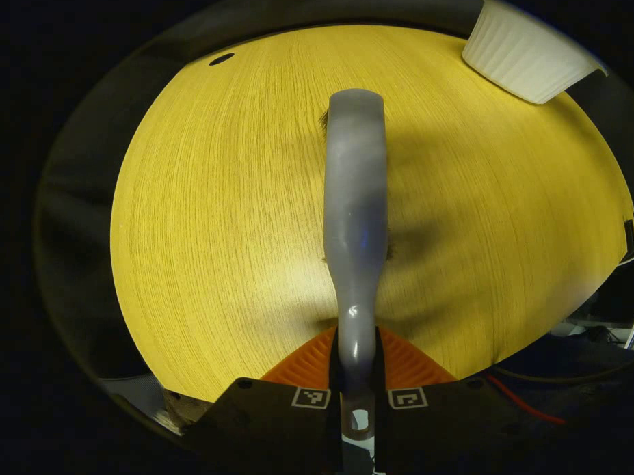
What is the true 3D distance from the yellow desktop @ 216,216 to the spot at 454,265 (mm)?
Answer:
approx 198 mm
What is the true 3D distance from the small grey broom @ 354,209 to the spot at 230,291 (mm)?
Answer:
approx 122 mm
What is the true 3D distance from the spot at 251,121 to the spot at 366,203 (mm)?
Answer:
approx 159 mm
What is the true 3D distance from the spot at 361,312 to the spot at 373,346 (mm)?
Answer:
approx 25 mm
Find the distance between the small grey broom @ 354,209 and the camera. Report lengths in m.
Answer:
0.108 m from the camera.
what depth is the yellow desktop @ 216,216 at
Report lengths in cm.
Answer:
Close to 16.9 cm.
